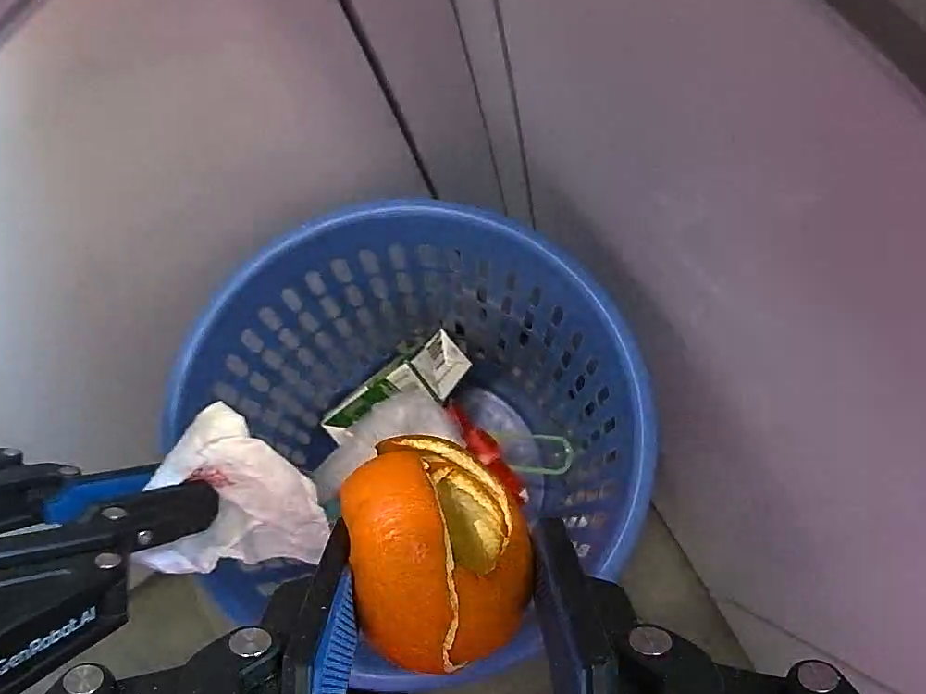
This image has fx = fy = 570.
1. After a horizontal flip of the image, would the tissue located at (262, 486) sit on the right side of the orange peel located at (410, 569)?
yes
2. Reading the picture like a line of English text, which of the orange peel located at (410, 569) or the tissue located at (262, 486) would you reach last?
the orange peel
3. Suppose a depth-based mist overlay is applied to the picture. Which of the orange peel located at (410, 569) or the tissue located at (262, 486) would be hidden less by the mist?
the orange peel
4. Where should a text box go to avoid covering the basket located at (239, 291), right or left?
right
